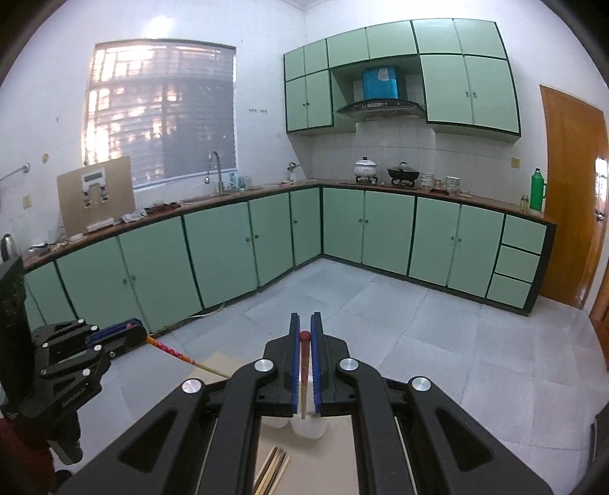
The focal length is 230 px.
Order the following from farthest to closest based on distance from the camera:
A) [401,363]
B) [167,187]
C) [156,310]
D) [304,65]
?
[304,65] > [167,187] > [156,310] > [401,363]

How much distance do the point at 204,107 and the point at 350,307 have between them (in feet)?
6.893

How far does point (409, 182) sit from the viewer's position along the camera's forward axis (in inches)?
75.04

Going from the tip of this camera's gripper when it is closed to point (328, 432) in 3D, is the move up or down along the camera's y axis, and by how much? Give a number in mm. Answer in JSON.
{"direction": "down", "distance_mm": 306}

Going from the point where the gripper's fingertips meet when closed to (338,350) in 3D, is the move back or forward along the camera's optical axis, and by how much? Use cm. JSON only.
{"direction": "back", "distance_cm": 3.9}

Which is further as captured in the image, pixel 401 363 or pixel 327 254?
pixel 327 254

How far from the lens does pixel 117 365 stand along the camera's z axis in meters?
1.004

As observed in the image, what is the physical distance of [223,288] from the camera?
1.638 meters

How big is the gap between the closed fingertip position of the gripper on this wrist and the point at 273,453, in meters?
0.384

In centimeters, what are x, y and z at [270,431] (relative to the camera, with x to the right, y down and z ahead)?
(-6.8, 34.6, 37.2)

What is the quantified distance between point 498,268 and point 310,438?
176.8 cm

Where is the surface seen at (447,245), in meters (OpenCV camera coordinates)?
(1.117, -0.109, 1.582)

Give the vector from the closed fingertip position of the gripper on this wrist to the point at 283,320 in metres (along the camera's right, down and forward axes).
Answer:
(-0.144, 0.376, 1.411)

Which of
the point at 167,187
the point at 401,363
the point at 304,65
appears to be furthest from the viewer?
the point at 304,65

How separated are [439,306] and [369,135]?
6.103 feet

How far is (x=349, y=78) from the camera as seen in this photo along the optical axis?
6.433 ft

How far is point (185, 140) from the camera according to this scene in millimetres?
1604

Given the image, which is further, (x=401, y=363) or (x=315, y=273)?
(x=315, y=273)

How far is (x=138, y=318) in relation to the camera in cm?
117.4

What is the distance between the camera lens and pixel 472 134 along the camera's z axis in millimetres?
1450

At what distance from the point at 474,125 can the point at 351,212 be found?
1362 mm

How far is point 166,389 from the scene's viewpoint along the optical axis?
935mm

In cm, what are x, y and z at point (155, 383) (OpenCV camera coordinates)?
(-82.4, 68.3, 95.9)

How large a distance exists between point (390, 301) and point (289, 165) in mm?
1777

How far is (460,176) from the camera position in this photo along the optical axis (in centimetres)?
174.5

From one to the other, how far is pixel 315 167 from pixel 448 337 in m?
2.451

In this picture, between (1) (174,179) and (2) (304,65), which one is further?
(2) (304,65)
